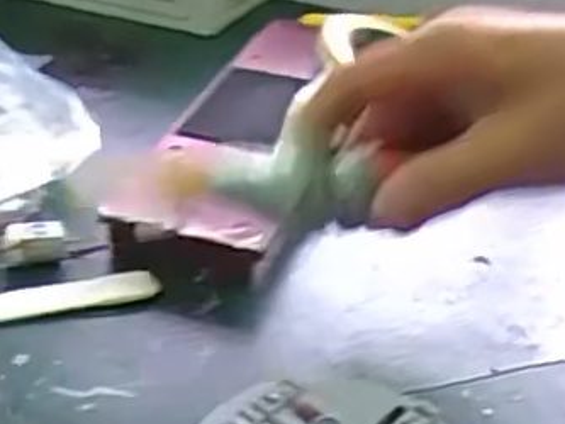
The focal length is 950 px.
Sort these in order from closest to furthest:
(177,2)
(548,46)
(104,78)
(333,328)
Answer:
(548,46) → (333,328) → (104,78) → (177,2)

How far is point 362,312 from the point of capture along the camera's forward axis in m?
0.438

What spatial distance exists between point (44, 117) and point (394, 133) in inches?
8.97

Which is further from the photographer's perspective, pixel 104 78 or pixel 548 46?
pixel 104 78

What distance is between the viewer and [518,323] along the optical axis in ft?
1.419

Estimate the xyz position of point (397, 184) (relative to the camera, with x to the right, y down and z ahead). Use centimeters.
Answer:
(4.5, -1.1, 37.6)

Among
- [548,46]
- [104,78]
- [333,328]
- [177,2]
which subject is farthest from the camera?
[177,2]

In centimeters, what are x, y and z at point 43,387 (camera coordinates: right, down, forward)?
(-9.7, 7.1, 38.0)

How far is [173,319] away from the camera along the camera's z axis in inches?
16.80

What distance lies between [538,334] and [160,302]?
6.73 inches

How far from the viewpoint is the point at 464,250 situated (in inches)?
19.09

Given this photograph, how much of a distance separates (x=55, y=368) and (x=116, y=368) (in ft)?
0.082

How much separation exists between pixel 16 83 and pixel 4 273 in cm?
14.9

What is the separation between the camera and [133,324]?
16.45 inches

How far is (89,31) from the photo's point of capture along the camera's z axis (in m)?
0.738

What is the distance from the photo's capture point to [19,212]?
1.479ft

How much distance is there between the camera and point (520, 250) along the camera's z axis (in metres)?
0.487

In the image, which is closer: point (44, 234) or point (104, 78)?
point (44, 234)

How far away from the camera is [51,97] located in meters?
0.533

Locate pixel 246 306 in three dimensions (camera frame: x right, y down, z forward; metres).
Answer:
(-0.017, 0.043, 0.436)

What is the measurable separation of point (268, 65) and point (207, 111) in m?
0.102

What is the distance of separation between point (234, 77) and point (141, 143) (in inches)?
2.83
